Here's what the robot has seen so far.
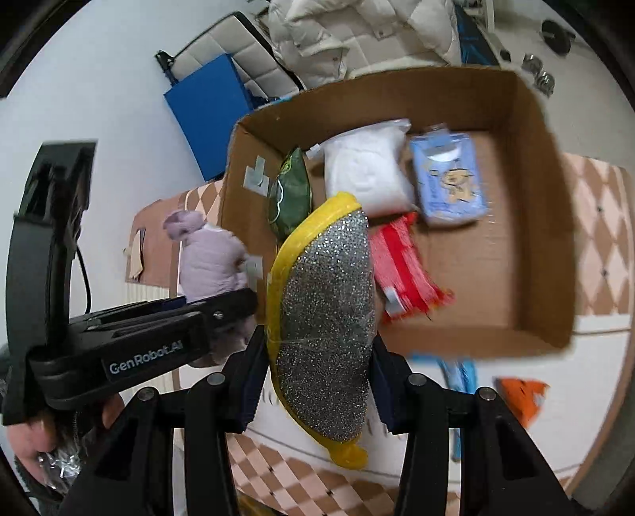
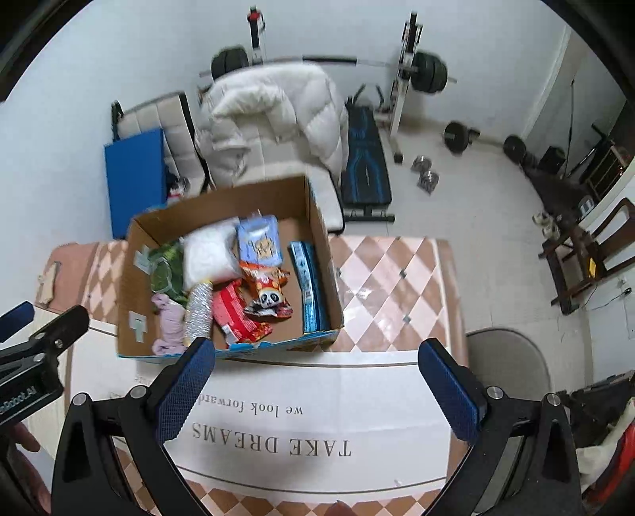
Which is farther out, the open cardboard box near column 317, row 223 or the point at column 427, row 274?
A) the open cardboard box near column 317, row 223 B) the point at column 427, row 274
B
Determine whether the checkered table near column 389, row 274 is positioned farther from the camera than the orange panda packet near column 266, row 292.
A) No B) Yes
B
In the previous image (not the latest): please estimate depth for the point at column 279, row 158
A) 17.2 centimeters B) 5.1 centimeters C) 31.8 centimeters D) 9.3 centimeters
C
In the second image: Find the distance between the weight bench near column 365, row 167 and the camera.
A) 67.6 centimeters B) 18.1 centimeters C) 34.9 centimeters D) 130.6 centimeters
D
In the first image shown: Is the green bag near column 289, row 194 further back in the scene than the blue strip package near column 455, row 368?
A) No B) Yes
B
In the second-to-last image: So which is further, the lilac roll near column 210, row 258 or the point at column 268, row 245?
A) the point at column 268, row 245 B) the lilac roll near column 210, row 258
A
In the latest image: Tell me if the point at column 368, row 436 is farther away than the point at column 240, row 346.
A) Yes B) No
A
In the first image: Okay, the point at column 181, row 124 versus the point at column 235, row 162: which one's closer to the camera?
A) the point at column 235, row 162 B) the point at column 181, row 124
A
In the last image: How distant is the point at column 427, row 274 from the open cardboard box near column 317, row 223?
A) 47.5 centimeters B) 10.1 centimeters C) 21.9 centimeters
C
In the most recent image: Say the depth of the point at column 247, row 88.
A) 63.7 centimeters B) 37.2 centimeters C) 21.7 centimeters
A
